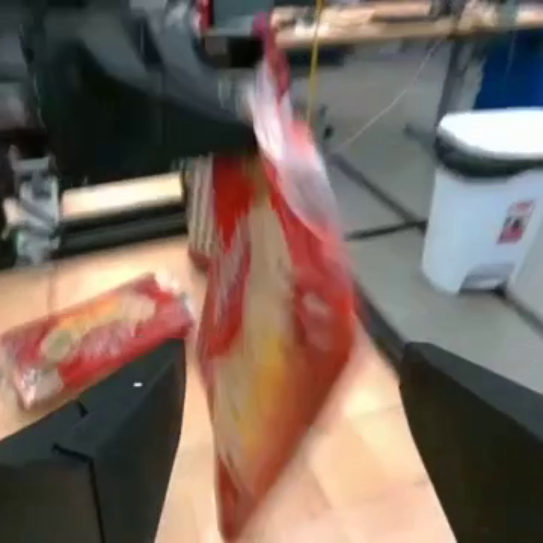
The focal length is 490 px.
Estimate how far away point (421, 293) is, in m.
1.830
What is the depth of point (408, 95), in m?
3.681
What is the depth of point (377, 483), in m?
0.357
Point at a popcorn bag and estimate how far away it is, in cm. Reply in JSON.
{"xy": [276, 332], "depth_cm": 13.5}
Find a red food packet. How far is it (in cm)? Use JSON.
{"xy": [62, 352], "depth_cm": 43.5}
